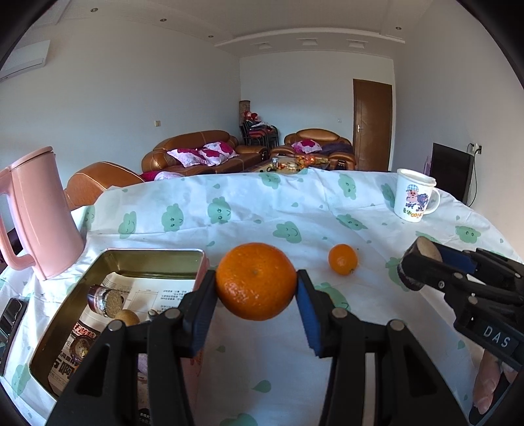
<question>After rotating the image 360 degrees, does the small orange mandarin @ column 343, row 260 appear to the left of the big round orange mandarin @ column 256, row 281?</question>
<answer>no</answer>
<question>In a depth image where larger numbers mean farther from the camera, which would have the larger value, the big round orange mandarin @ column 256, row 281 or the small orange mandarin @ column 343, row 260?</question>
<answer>the small orange mandarin</answer>
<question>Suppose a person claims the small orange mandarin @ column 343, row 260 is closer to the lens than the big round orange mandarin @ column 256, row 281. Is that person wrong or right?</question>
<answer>wrong</answer>
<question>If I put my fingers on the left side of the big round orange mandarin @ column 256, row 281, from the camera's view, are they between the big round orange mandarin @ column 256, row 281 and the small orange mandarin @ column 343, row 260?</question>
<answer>no</answer>
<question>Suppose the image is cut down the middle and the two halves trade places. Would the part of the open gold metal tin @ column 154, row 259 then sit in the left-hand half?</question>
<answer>no</answer>
